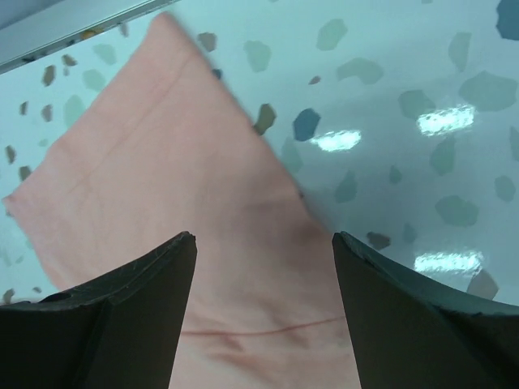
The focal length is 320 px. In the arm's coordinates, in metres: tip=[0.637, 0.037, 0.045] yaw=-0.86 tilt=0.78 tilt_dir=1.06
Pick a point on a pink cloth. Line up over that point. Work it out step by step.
Pink cloth: at (165, 158)
Going straight down, the gripper lands at: (275, 228)
Offset right in the picture ≈ -0.064 m
Offset up in the picture ≈ 0.035 m
Picture right, in the arm's axes = (cos(yaw), sin(yaw)) = (cos(-0.86), sin(-0.86)) = (0.652, -0.758)
Picture up, in the arm's axes = (-sin(yaw), cos(yaw)) = (0.758, 0.652)
Move = offset right × picture right + offset up × picture up = -0.064 × (0.652, -0.758) + 0.035 × (0.758, 0.652) = (-0.015, 0.071) m
New position = tip + move = (0.637, 0.037) + (-0.015, 0.071) = (0.622, 0.108) m
Length of the move = √((-0.015)² + 0.071²) = 0.073 m
Already lined up (within 0.02 m)? 0.073 ≥ 0.02, so no
